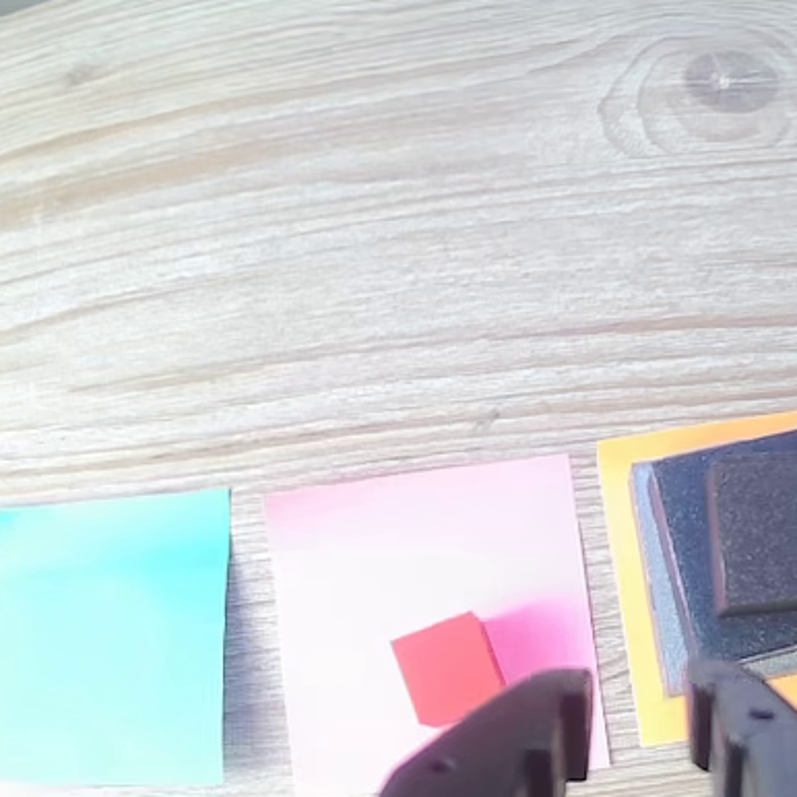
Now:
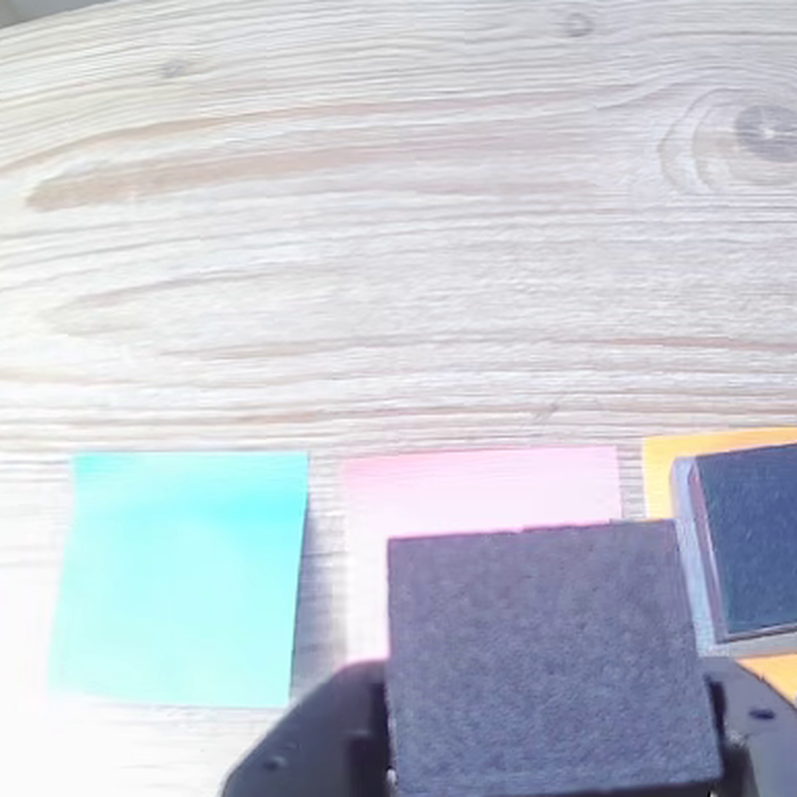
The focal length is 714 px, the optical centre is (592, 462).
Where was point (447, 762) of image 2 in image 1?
out of view
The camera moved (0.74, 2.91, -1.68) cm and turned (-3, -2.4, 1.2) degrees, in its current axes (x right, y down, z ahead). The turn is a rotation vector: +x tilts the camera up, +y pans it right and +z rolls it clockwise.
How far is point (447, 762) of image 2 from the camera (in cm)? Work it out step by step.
Same point in image 1: out of view, so can't triangulate
Estimated depth ≈ 10.5 cm
